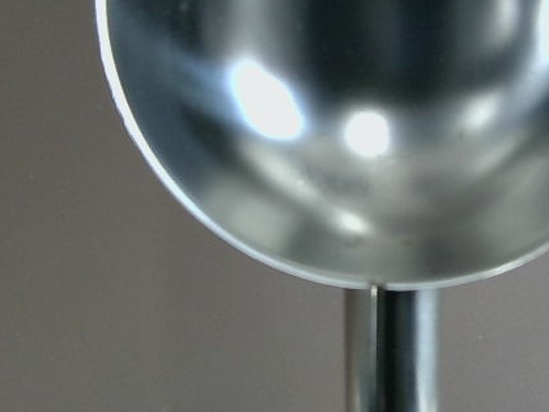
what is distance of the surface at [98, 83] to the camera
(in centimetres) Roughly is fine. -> 27 centimetres
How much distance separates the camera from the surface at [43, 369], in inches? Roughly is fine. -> 12 inches
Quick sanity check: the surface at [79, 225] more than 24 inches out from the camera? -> no
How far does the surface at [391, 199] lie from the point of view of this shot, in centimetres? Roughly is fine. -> 14 centimetres
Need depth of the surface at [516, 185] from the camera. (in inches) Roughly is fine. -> 5 inches
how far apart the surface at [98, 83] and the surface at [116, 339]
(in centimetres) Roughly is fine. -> 12 centimetres
